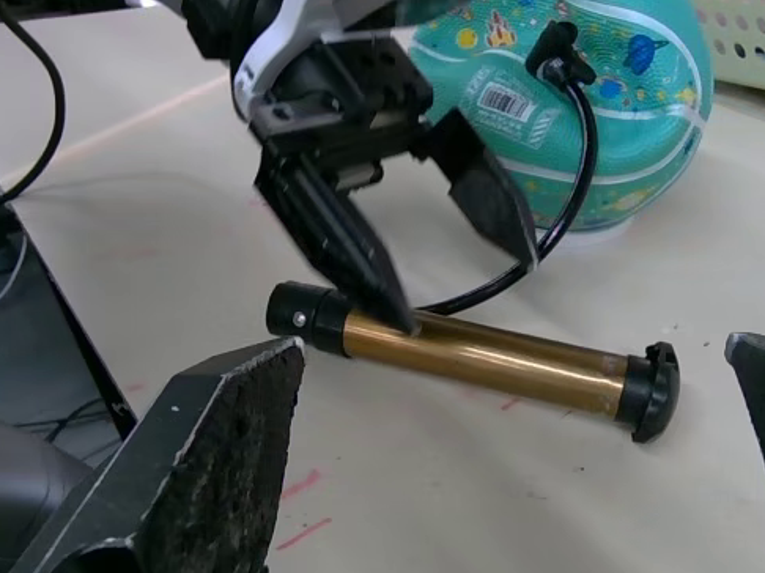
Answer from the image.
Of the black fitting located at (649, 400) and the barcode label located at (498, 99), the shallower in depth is the black fitting.
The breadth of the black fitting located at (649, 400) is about 0.022 m.
